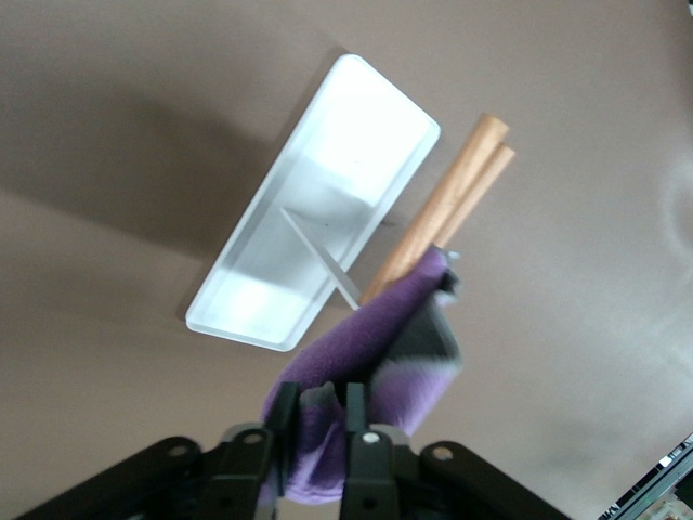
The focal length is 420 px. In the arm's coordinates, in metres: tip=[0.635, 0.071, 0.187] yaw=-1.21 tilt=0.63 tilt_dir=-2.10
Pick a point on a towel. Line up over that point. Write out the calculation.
Towel: pixel (379, 358)
Going straight down, the gripper lands at: (323, 423)
Error right in the picture ≈ 0.035 m
Error up in the picture ≈ 0.004 m
Picture right, in the arm's axes = (cos(yaw), sin(yaw)) = (cos(-1.21), sin(-1.21)) = (0.353, -0.936)
Picture up, in the arm's axes = (-sin(yaw), cos(yaw)) = (0.936, 0.353)
Move = error right * picture right + error up * picture up = 0.035 * (0.353, -0.936) + 0.004 * (0.936, 0.353) = (0.016, -0.031) m
Target = tip + move = (0.635, 0.071) + (0.016, -0.031) = (0.651, 0.040) m
Distance to move = sqrt(0.016^2 + (-0.031)^2) = 0.035 m
Lined up already (within 0.02 m)? 0.035 >= 0.02, so no
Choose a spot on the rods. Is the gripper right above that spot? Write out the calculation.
Rods: pixel (445, 206)
Going straight down, the gripper lands at: (323, 423)
Error right in the picture ≈ 0.096 m
Error up in the picture ≈ 0.048 m
Picture right, in the arm's axes = (cos(yaw), sin(yaw)) = (cos(-1.21), sin(-1.21)) = (0.353, -0.936)
Picture up, in the arm's axes = (-sin(yaw), cos(yaw)) = (0.936, 0.353)
Move = error right * picture right + error up * picture up = 0.096 * (0.353, -0.936) + 0.048 * (0.936, 0.353) = (0.079, -0.073) m
Target = tip + move = (0.635, 0.071) + (0.079, -0.073) = (0.714, -0.002) m
Distance to move = sqrt(0.079^2 + (-0.073)^2) = 0.108 m
Lined up (within 0.02 m)? 0.108 >= 0.02, so no
